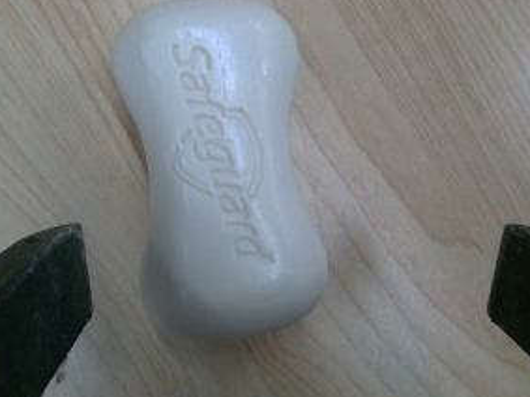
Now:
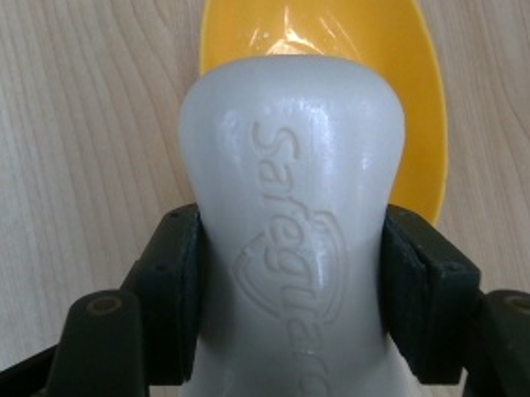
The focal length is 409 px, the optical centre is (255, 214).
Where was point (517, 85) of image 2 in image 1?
out of view
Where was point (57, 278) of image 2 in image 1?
out of view
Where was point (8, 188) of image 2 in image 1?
out of view
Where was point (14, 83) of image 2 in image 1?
out of view
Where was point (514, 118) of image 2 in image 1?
out of view
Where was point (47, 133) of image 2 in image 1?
out of view
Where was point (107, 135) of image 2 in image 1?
out of view
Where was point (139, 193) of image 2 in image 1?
out of view
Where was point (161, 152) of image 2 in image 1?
out of view
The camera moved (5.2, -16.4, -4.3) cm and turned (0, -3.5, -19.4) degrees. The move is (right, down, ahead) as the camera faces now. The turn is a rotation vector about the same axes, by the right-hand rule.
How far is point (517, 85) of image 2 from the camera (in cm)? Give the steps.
In image 1: out of view, so can't triangulate
Estimated depth ≈ 18.4 cm
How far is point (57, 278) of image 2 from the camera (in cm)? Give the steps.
In image 1: out of view, so can't triangulate
Estimated depth ≈ 17.4 cm
